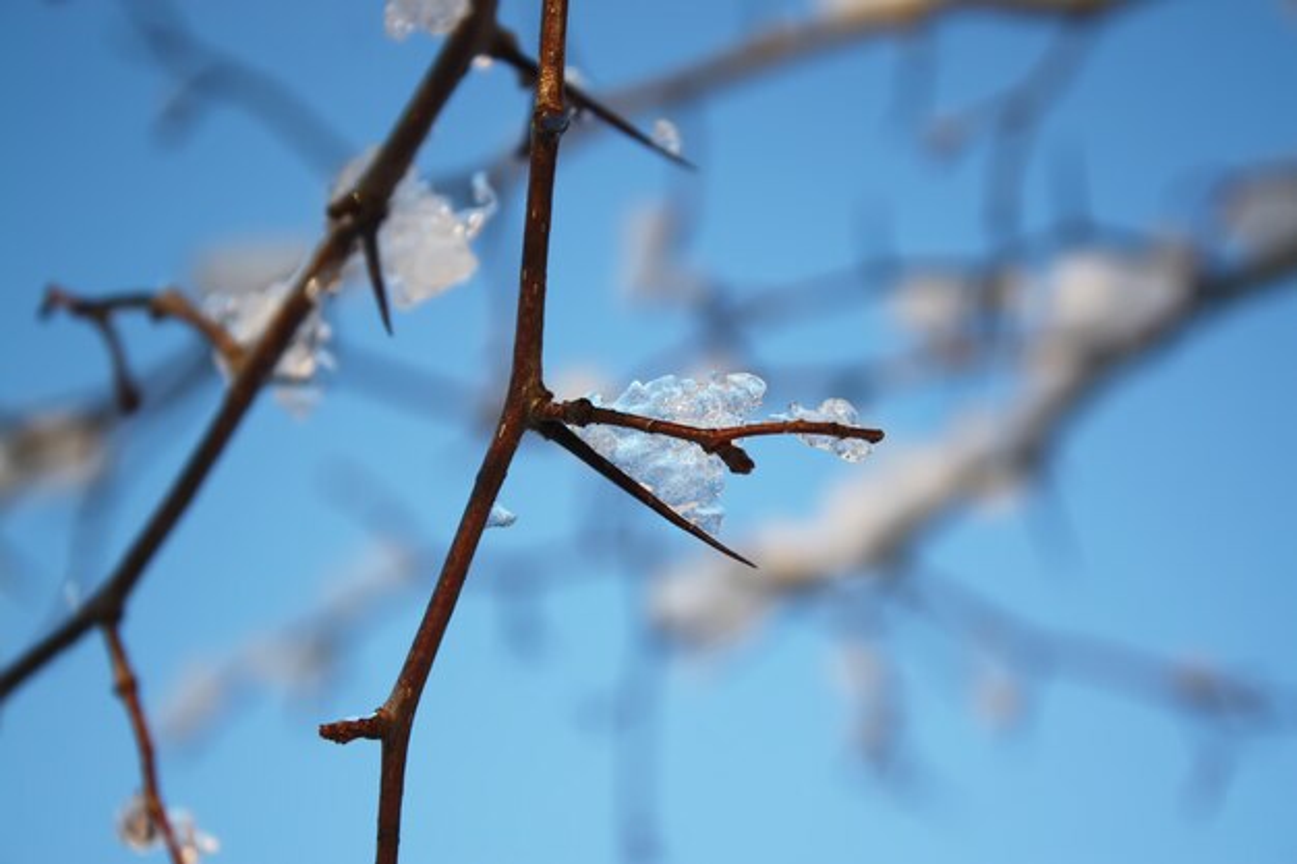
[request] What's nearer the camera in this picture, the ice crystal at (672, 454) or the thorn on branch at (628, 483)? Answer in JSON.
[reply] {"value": "thorn on branch"}
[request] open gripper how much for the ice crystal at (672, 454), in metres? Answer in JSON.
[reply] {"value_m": 0.017}
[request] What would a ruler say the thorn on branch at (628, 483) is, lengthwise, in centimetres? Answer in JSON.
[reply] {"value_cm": 2.8}
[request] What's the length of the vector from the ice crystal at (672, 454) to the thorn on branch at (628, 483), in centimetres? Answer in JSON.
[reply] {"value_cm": 3.0}
